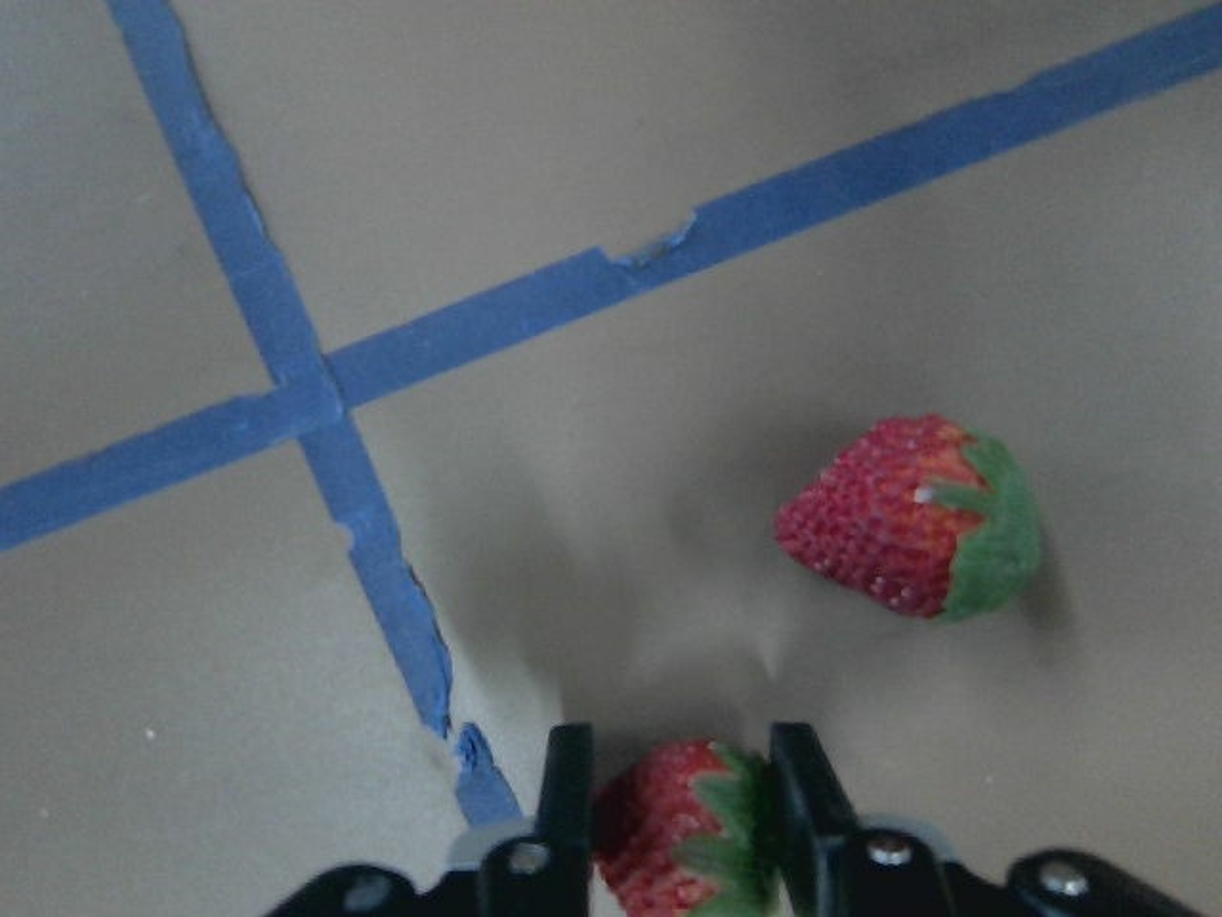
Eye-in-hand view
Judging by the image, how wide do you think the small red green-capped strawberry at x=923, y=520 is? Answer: Approx. 0.033 meters
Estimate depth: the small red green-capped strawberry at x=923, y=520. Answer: Approx. 0.127 meters
